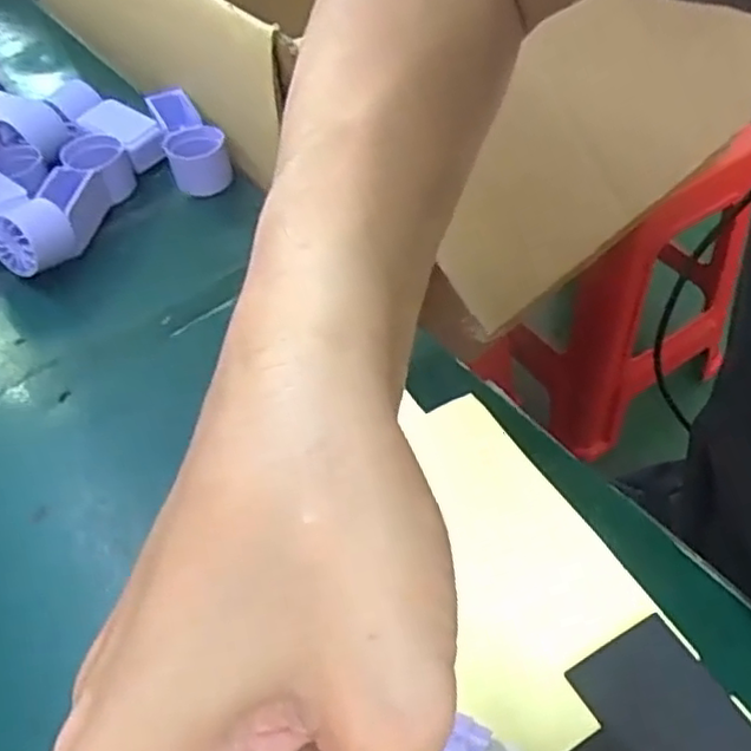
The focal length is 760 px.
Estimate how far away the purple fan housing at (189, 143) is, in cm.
53.1
